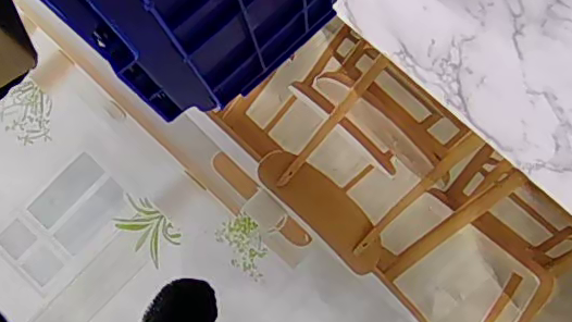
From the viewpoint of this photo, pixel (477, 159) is 68 cm away.
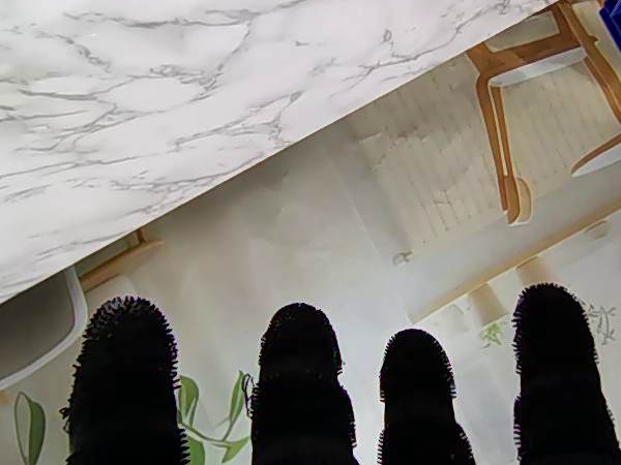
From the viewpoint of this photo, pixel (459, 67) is 55 cm away.
